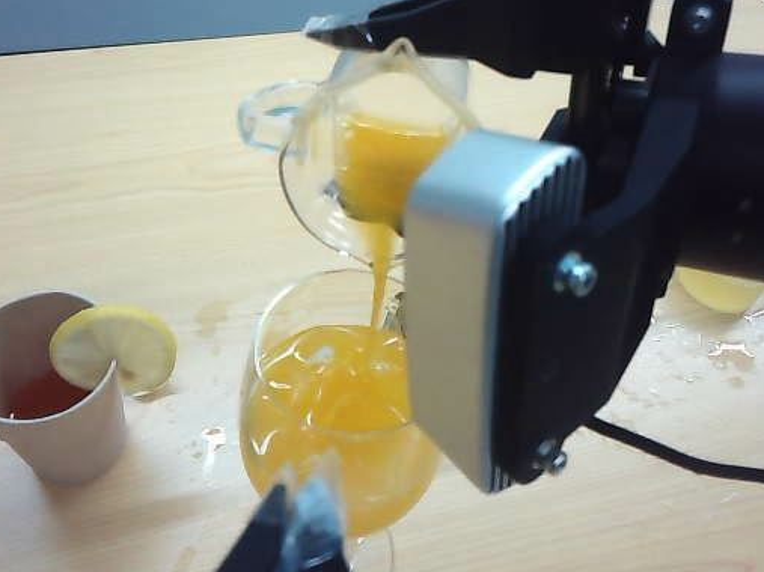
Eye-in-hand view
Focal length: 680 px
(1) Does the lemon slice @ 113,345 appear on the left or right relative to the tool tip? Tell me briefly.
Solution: The lemon slice @ 113,345? left.
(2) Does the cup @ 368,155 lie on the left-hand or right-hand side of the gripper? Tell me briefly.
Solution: Easy: right.
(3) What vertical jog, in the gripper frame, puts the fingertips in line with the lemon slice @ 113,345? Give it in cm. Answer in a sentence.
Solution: Move the gripper 12.6 centimetres down.
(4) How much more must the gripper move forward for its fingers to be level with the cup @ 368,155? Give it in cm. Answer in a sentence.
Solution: I'd say 12.2 centimetres.
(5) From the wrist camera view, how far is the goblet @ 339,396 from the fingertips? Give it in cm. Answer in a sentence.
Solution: It measures 14.7 centimetres.
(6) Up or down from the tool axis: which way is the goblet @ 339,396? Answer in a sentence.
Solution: Shift down.
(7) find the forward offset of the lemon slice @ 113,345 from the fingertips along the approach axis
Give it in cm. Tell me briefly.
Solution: 19.9 centimetres in the pointing direction.
